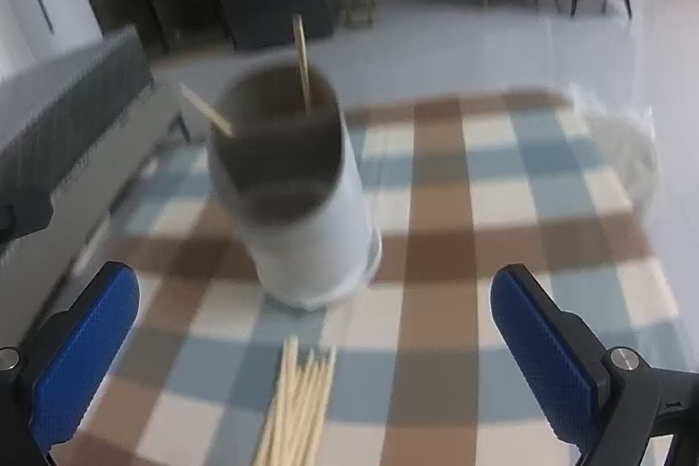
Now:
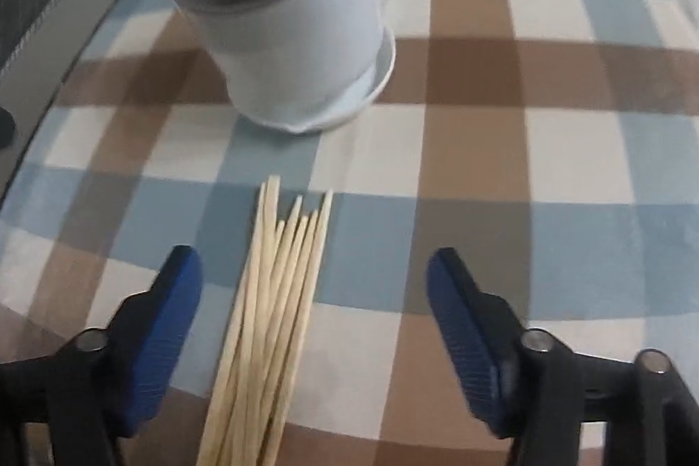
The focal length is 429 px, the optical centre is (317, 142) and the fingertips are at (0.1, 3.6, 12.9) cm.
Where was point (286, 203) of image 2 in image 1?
[303, 355]
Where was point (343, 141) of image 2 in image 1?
[343, 314]
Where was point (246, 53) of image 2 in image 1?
[276, 254]
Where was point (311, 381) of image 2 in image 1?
out of view
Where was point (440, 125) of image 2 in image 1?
[415, 298]
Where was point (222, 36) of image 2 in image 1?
[261, 244]
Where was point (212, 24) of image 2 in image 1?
[251, 232]
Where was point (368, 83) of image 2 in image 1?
[361, 270]
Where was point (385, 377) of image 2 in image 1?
out of view
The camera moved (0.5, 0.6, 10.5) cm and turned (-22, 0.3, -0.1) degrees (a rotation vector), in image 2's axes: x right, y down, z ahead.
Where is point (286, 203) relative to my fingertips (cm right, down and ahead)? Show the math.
Same point in image 1: (303, 355)
Lens distortion: too large to triangulate
Depth by eye: about 24.3 cm
Right of the camera = (x - centre x) * depth / focal length = (286 - 317) * 24.3 / 429 = -1.8 cm
Down from the camera = (y - centre y) * depth / focal length = (203 - 142) * 24.3 / 429 = 3.5 cm
Offset = (right, down, depth) - fingertips = (-1.8, 3.5, 24.3) - (0.1, 3.6, 12.9) = (-1.9, -0.1, 11.4) cm
Would the fingertips close on that exact spot? no
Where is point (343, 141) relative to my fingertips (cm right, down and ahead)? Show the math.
Same point in image 1: (343, 314)
Lens distortion: small
Without the rotation = (343, 314) rotated by (22, -0.3, 0.1) degrees = (339, 141)
Parallax in x = 339 - 343 = -4 px, too small to triangulate
Depth by eye: about 25.8 cm
Right of the camera = (x - centre x) * depth / focal length = (343 - 317) * 25.8 / 429 = 1.6 cm
Down from the camera = (y - centre y) * depth / focal length = (141 - 142) * 25.8 / 429 = -0.1 cm
Offset = (right, down, depth) - fingertips = (1.6, -0.1, 25.8) - (0.1, 3.6, 12.9) = (1.5, -3.7, 12.9) cm
Would the fingertips close on that exact spot? no
